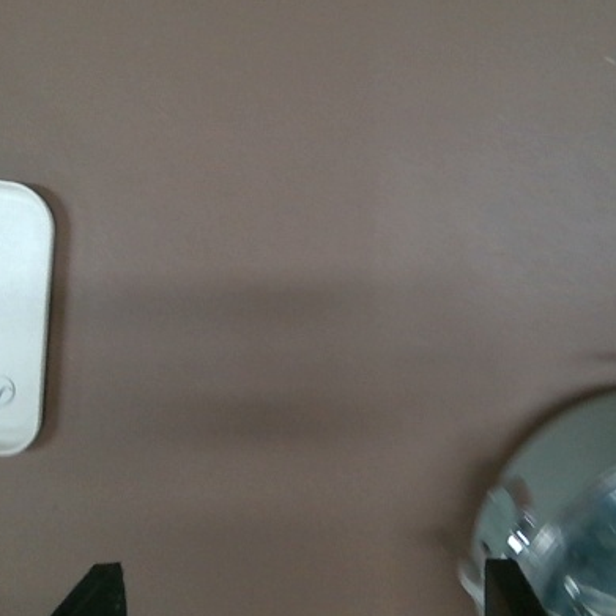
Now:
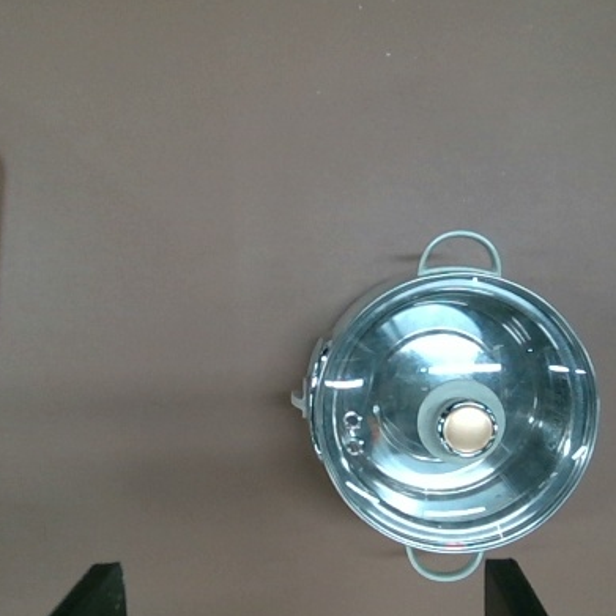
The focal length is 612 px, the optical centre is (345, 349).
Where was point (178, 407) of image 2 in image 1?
[291, 538]
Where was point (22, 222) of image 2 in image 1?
[93, 292]
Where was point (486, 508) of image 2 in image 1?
out of view
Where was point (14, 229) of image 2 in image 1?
[83, 300]
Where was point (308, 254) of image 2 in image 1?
[475, 347]
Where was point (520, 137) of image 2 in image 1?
out of view
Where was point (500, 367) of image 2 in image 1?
out of view
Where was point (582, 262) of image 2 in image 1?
out of view
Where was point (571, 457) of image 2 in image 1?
out of view
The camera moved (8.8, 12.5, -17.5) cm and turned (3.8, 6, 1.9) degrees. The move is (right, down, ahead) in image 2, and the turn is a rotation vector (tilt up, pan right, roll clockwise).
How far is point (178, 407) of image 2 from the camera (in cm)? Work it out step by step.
Same point in image 1: (291, 538)
Lens distortion: small
With the camera's turn undone = (291, 538) rotated by (-3.8, -6, -1.9) degrees = (231, 589)
Shift in y = 589 − 407 = 182 px
Pixels from centre = 589 − 349 = 240 px
Depth = (focal length × move down − pixels from centre × move ahead) ÷ shift = (612 × 12.5 − 240 × (-17.5)) ÷ 182 = (7650 − (-4200)) ÷ 182 = 11850 ÷ 182 = 65.1 cm
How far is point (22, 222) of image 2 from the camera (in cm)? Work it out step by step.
Same point in image 1: (93, 292)
Lens distortion: small
With the camera's turn undone = (93, 292) rotated by (-3.8, -6, -1.9) degrees = (14, 341)
Shift in y = 341 − 222 = 119 px
Pixels from centre = 341 − 349 = -8 px
Depth = (focal length × move down − pixels from centre × move ahead) ÷ shift = (612 × 12.5 − (-8) × (-17.5)) ÷ 119 = (7650 − 140) ÷ 119 = 7510 ÷ 119 = 63.1 cm
